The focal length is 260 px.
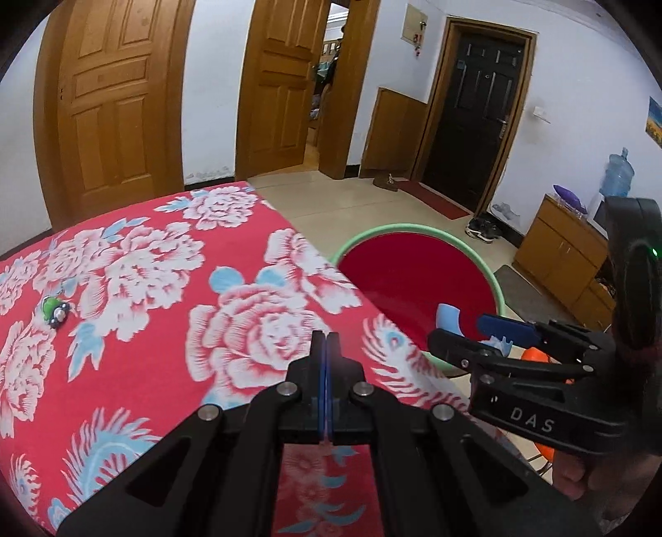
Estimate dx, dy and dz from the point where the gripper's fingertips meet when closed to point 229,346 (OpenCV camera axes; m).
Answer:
(-0.070, 0.018, 0.036)

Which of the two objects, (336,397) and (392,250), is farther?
(392,250)

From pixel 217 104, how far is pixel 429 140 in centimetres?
205.9

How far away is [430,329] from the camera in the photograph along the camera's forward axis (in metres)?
0.45

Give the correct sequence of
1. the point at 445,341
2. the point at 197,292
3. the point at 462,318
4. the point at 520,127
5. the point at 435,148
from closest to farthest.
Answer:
the point at 445,341 < the point at 197,292 < the point at 462,318 < the point at 520,127 < the point at 435,148

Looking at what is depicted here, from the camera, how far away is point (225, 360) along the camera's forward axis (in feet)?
0.52

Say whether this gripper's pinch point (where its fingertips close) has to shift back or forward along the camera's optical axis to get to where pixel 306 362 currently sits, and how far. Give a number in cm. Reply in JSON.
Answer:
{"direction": "back", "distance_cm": 3.3}

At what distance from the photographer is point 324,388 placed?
0.09 metres

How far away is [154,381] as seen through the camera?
13.0 centimetres

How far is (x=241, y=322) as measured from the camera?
0.609ft

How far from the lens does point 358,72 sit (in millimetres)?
1483

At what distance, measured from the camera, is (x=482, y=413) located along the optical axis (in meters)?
0.08

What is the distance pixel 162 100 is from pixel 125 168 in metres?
0.49

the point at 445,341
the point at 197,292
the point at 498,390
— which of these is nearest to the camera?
the point at 498,390

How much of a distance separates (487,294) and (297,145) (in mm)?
2197

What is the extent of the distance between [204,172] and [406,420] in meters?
1.68

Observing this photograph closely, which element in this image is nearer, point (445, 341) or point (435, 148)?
point (445, 341)

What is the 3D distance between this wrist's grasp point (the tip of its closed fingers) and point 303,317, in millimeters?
73

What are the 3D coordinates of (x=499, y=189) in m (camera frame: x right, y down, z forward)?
(1.502, -0.733, 1.779)

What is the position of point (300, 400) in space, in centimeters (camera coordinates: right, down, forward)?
(-0.9, 4.2, 7.7)

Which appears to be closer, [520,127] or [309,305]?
[309,305]

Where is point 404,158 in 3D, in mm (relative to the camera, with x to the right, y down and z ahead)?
(778, -1174, 2323)

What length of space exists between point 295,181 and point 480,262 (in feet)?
5.89

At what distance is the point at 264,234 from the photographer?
0.28 meters

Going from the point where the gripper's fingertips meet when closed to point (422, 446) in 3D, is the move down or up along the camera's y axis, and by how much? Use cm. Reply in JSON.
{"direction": "down", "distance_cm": 2.0}

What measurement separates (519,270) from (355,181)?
154.5cm

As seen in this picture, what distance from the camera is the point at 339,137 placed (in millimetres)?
1881
